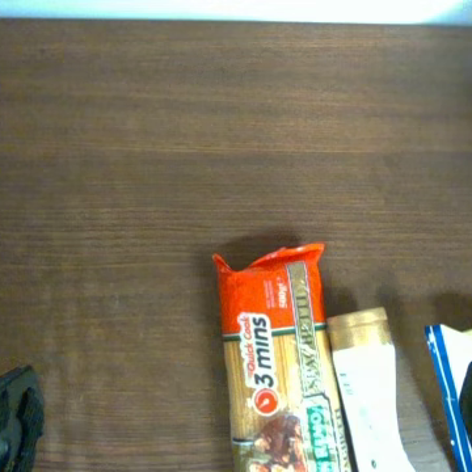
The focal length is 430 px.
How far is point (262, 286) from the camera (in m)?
0.333
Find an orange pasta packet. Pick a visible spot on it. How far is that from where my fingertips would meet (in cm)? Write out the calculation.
Where the fingertips would meet: pixel (249, 387), depth ≈ 9.5 cm
Orange pasta packet: pixel (286, 417), depth ≈ 31.3 cm
Ahead = object depth − fingertip depth = 31.3 − 9.5 = 21.8 cm
Right of the fingertips ≈ 2.5 cm
Down from the fingertips ≈ 9.9 cm
Distance = √(ahead² + right² + down²) = √(21.8² + 2.5² + 9.9²) = 24.1 cm
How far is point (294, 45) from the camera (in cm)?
43.6
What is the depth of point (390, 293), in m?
0.379
